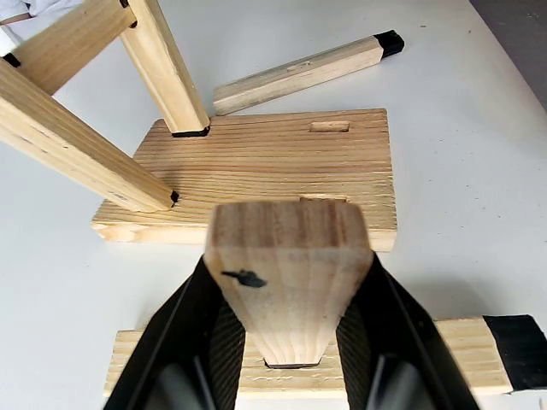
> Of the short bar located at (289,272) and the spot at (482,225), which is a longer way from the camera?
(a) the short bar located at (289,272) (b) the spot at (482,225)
b
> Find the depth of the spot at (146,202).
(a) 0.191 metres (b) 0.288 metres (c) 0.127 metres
a
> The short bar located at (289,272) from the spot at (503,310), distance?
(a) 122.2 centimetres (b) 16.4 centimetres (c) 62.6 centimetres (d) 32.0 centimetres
b
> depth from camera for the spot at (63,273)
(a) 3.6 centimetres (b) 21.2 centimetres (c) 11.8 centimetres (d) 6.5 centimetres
b
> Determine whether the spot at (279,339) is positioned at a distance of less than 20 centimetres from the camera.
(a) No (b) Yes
b
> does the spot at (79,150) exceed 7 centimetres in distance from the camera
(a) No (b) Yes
b
